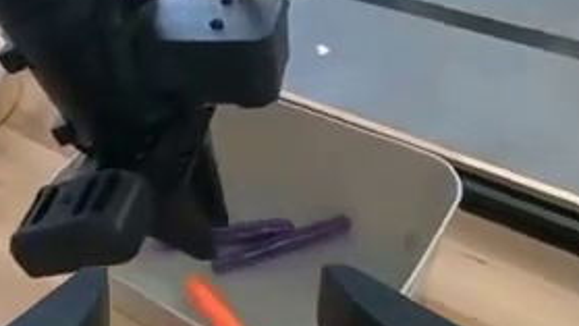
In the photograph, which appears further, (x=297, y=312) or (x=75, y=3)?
(x=297, y=312)

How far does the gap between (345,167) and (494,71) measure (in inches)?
62.03

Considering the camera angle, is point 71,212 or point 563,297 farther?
point 563,297

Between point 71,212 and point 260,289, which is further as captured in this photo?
point 260,289

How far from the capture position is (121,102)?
0.274 meters

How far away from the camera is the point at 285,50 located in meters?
0.287

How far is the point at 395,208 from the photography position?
402 mm

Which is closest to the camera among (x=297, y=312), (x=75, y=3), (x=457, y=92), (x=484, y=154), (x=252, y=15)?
(x=75, y=3)

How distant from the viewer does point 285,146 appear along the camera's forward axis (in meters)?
0.418

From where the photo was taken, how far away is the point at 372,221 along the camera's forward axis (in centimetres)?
41.9

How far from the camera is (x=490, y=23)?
2020 millimetres

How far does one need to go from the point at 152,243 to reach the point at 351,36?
1674 millimetres

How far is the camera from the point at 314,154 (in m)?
0.410

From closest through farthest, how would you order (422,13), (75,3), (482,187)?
(75,3) < (482,187) < (422,13)

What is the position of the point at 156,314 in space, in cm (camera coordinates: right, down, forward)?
(-7.1, 8.1, 35.1)

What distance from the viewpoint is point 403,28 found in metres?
2.041

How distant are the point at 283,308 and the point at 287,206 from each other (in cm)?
7.4

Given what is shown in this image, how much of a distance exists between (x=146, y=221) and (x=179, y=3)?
0.093 metres

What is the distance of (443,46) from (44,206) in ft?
5.929

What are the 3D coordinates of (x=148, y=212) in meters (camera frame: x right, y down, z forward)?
(-0.056, 0.020, 0.262)

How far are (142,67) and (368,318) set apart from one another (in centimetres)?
20.8

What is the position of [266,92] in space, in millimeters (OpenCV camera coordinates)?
(-11, -29, 280)

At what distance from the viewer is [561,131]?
1.716 meters
